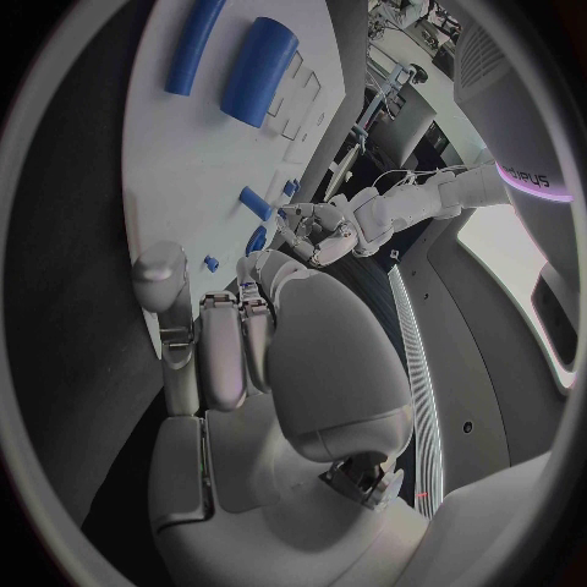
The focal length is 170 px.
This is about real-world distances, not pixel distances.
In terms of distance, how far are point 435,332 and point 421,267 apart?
36.18 inches

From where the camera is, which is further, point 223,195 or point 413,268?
point 413,268

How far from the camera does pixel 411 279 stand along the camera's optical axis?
1983mm

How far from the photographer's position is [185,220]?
0.372 feet

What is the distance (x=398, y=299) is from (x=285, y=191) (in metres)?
2.429

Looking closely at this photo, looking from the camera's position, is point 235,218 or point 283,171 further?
point 283,171

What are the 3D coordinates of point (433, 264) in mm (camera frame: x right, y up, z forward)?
(1841, 295, 1612)

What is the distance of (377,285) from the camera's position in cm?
214.1

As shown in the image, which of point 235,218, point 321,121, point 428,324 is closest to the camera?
point 235,218

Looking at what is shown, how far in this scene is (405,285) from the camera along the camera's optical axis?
2.070m

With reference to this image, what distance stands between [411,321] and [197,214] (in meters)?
2.240

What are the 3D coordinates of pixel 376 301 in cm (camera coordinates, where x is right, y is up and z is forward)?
(111.3, -8.0, 193.9)

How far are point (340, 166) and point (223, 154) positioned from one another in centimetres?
167.6

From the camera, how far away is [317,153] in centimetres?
38.3

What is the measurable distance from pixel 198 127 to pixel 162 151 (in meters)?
0.031

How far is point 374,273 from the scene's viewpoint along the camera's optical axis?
7.444 feet

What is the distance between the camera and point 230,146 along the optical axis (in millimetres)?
119

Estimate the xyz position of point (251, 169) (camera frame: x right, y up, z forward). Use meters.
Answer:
(-0.043, 0.115, 0.167)

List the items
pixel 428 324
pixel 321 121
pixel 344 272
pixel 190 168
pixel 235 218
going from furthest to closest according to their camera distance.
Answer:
pixel 344 272 > pixel 428 324 > pixel 321 121 > pixel 235 218 > pixel 190 168

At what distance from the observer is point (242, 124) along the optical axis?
116mm

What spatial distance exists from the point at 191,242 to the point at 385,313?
2.222 m

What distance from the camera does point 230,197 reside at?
15.7cm
